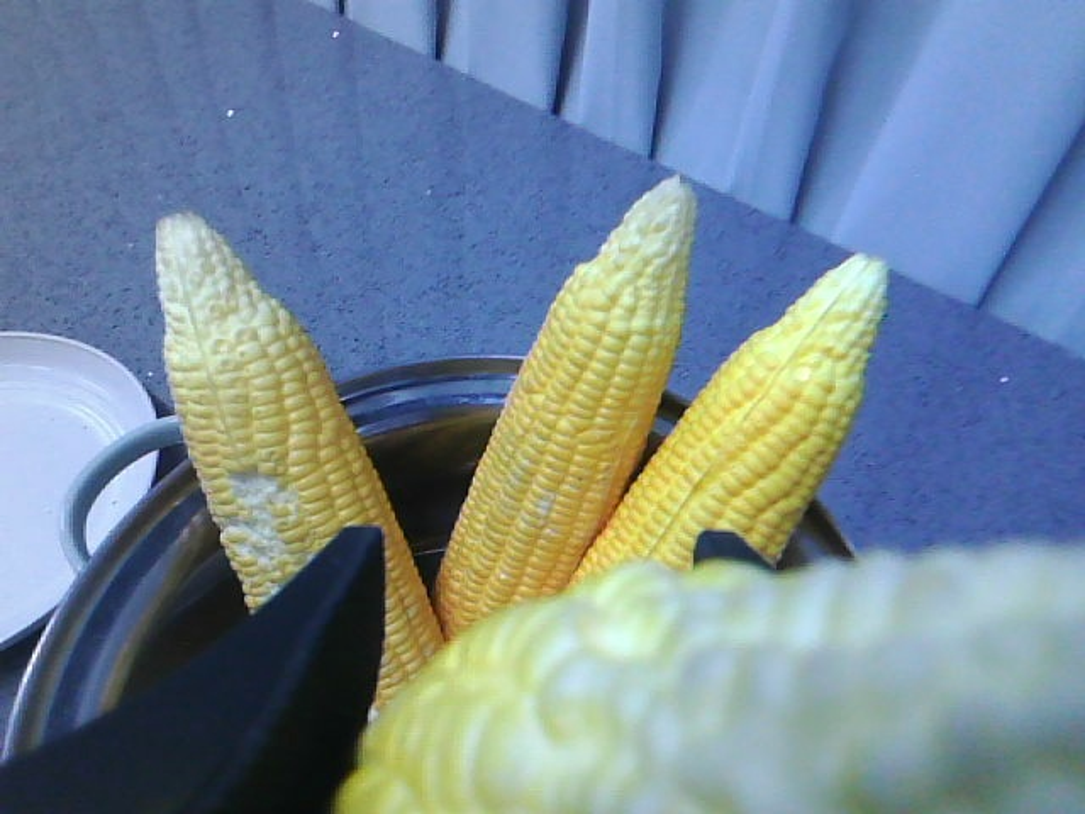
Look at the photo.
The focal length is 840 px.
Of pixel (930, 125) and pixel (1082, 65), pixel (1082, 65) is higher.
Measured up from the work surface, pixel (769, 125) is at 7 cm.
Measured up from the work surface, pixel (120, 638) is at 13 cm.
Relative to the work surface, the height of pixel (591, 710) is 29 cm.
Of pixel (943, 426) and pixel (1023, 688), pixel (1023, 688) is higher.
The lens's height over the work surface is 36 cm.
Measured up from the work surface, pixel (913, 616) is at 31 cm.
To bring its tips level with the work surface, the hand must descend 25 cm.
